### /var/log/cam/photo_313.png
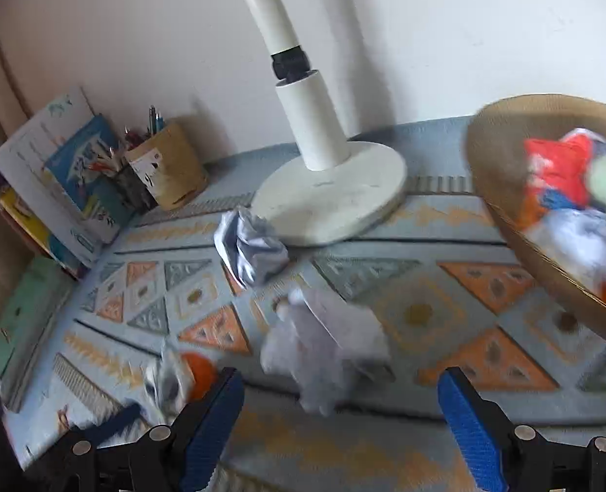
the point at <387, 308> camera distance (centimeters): 19
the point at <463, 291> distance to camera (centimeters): 18
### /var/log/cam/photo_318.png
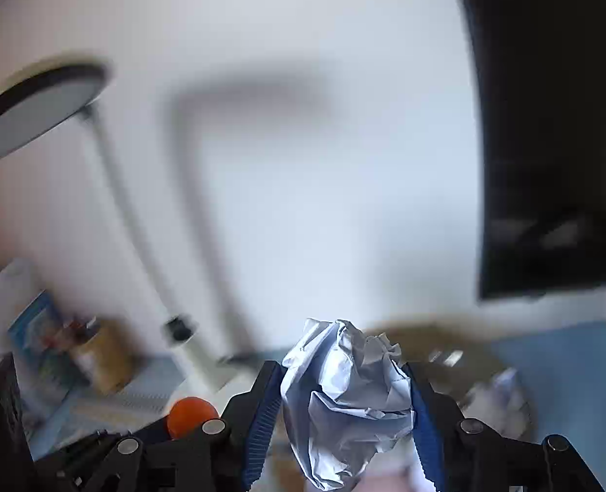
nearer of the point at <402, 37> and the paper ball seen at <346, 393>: paper ball seen at <346, 393>
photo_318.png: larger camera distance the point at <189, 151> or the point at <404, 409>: point at <189, 151>
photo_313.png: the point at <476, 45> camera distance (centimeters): 23
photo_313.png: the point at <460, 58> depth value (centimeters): 25
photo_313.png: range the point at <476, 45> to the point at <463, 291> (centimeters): 27
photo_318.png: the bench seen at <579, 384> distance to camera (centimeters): 22
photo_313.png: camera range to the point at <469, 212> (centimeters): 22
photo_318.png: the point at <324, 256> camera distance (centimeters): 40
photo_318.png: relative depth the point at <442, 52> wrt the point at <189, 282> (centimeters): -17
